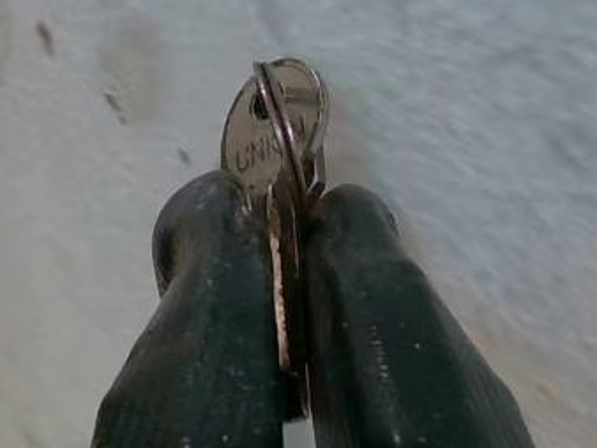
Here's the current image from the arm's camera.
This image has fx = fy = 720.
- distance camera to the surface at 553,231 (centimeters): 8.9
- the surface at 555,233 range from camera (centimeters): 8.9
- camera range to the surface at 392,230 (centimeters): 9.7
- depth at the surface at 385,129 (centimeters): 10.1
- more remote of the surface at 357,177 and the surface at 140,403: surface at 357,177
